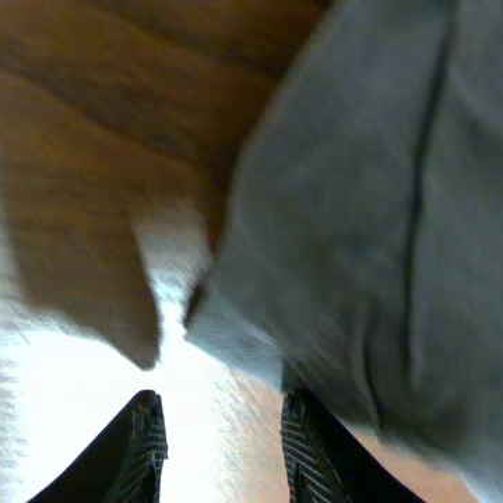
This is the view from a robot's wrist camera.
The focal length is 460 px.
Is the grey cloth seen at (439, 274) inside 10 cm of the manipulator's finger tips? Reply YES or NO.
YES

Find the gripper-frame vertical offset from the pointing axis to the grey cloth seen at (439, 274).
2.3 cm up

